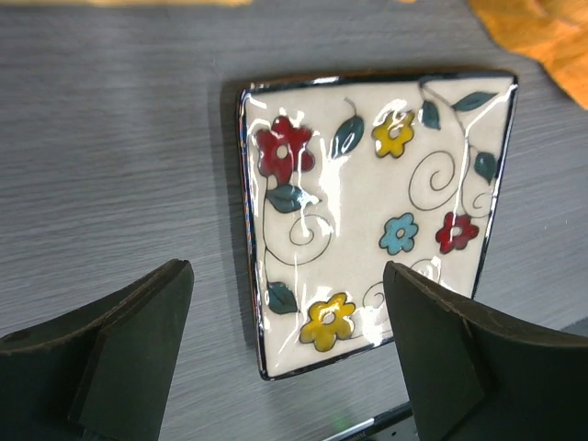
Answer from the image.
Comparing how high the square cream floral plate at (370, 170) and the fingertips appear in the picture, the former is higher.
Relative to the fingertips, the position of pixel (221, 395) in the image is lower.
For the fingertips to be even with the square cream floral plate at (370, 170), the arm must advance 3.9 inches.
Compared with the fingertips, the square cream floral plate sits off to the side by 2.2 inches to the right.
